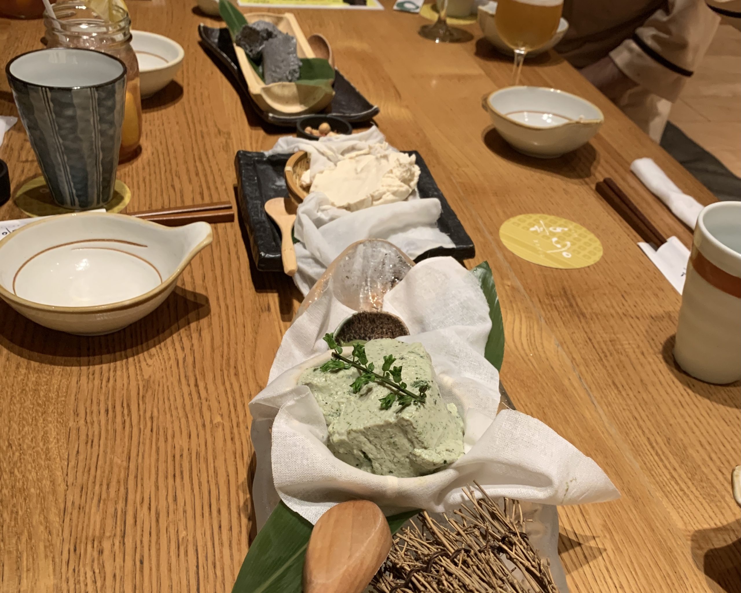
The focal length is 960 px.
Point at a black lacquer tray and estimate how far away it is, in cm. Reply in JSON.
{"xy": [339, 104], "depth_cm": 105.5}
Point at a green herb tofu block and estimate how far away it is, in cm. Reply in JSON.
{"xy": [390, 425], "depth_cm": 58.0}
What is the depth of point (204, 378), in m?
0.696
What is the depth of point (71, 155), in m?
0.787
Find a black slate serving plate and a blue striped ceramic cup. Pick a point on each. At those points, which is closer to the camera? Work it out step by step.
Black slate serving plate: pixel (272, 184), depth ≈ 88.2 cm
Blue striped ceramic cup: pixel (72, 120), depth ≈ 76.5 cm
Depths: 76.5 < 88.2
Closer to the camera: blue striped ceramic cup
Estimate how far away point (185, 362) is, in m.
0.707
